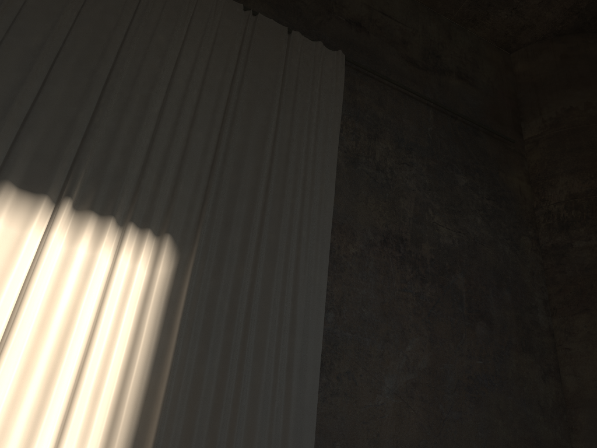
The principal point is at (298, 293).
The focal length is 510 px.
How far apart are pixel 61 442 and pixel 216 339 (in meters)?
1.67

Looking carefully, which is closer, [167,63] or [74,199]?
[74,199]

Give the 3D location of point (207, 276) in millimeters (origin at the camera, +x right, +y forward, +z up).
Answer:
(-978, 5493, 183)

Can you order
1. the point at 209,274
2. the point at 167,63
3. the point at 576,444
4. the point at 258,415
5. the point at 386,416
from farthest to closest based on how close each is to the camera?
1. the point at 576,444
2. the point at 167,63
3. the point at 386,416
4. the point at 209,274
5. the point at 258,415

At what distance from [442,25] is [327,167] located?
5.47m

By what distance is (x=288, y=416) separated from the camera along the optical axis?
5.19m

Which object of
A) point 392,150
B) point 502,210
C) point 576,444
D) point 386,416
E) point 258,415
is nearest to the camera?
point 258,415

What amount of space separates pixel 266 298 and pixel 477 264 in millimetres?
3678

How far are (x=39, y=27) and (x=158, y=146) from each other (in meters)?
1.94

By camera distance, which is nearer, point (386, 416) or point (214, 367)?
point (214, 367)

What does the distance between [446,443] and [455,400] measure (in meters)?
0.59

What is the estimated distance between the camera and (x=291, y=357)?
550cm

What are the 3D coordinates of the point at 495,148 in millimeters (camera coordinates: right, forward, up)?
(3543, 9199, 2600)

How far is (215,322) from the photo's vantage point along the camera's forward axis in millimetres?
5275

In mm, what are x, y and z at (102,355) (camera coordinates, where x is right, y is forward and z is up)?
(-1792, 4680, -568)

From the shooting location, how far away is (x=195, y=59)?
6.69 meters

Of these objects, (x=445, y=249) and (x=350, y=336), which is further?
(x=445, y=249)

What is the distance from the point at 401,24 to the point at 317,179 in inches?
188

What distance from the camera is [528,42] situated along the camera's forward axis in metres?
10.7

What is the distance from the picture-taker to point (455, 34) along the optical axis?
10.3 m

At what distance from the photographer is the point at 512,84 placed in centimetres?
1043

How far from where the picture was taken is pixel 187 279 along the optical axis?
5.32 metres

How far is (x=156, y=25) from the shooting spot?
261 inches
